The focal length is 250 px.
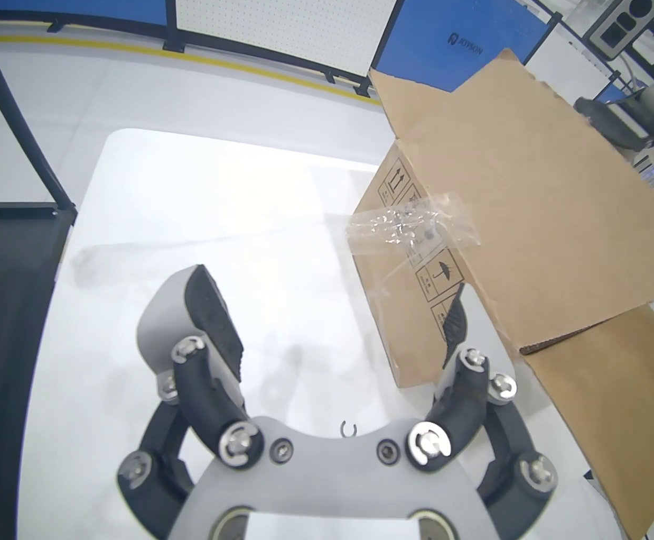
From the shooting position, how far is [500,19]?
5.920 ft

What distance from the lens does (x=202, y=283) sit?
0.327ft

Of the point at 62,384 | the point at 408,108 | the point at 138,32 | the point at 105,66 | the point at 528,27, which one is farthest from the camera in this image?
the point at 528,27

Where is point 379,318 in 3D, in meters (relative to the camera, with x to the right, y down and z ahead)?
(0.066, 0.060, 0.314)

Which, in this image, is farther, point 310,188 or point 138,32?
point 138,32

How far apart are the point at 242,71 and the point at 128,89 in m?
0.772

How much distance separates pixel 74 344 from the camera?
0.220 meters

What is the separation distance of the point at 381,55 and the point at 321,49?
0.493m

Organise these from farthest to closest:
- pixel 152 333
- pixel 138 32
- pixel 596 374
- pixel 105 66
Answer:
1. pixel 138 32
2. pixel 105 66
3. pixel 596 374
4. pixel 152 333

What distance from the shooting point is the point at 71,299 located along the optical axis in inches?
9.33

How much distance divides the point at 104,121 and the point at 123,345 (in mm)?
1522

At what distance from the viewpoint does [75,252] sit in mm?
259

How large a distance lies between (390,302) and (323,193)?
0.228 meters

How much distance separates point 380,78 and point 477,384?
34.7cm

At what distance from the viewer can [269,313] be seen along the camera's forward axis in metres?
0.295

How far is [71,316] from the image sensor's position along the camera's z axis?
23.0 centimetres

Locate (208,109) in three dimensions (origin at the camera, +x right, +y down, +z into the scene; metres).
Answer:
(-0.688, -0.930, 1.451)

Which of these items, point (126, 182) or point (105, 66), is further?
point (105, 66)

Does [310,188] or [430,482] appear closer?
[430,482]

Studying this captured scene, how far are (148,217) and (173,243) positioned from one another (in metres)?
0.049

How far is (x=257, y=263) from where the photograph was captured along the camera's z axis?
323 mm

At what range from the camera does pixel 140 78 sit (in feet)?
4.642

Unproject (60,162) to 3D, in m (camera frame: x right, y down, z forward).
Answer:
(-1.108, -0.445, 0.998)
